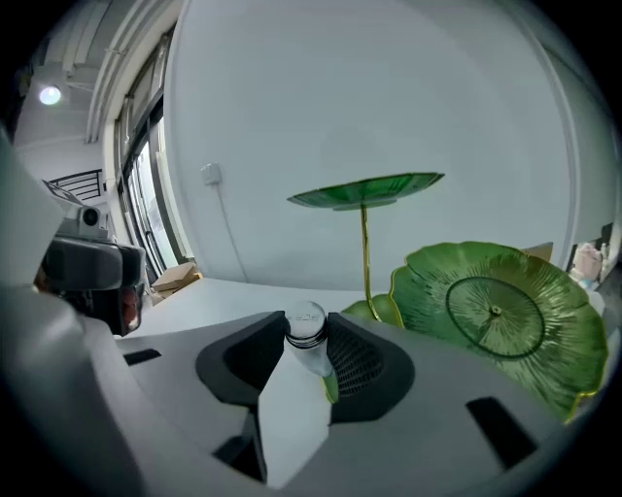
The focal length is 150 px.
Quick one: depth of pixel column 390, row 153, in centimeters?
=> roughly 37.4 cm
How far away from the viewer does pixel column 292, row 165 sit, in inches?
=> roughly 18.7 in
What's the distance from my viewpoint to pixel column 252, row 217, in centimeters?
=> roughly 59.5 cm
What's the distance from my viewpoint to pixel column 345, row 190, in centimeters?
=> roughly 9.6 cm
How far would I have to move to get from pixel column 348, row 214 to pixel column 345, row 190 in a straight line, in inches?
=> roughly 15.9 in
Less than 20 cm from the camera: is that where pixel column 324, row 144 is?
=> no
